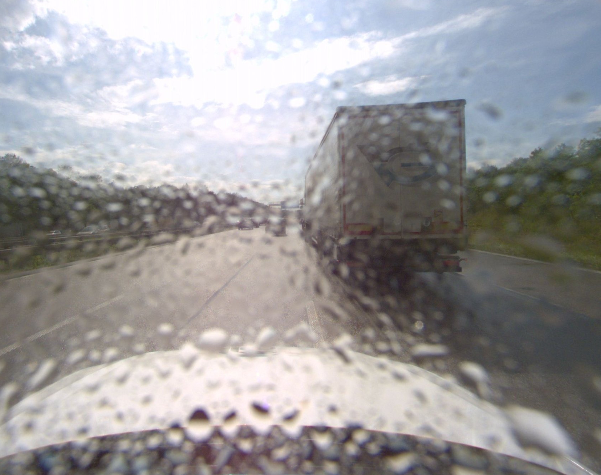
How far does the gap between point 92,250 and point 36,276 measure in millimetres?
5485

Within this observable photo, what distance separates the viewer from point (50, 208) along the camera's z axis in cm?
5203

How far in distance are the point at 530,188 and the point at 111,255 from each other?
2760 centimetres

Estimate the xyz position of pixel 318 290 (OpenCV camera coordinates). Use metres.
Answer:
(0.31, 1.06, 7.41)

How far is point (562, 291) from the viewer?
302 inches

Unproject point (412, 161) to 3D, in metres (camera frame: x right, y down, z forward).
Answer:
(2.20, -1.54, 7.44)

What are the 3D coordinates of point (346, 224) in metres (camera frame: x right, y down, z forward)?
(0.89, -0.27, 7.45)

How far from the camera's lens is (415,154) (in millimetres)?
7405

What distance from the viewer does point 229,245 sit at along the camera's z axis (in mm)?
18797

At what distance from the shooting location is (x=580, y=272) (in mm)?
10023

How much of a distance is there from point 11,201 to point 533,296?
215 feet

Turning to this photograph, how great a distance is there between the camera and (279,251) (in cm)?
1587

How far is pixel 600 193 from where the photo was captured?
852 inches

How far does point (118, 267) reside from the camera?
10403mm

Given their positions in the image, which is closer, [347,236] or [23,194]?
[347,236]

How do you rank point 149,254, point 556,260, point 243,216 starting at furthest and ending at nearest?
1. point 243,216
2. point 149,254
3. point 556,260

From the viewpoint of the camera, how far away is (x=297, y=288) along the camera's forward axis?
7.62m

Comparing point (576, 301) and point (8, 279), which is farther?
point (8, 279)

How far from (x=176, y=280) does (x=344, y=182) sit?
466 cm

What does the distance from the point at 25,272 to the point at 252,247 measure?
10074mm

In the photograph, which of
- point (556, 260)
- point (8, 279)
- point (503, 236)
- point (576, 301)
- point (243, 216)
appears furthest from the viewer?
point (243, 216)

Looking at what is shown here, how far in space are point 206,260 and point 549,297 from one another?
31.6ft

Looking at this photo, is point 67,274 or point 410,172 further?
point 67,274
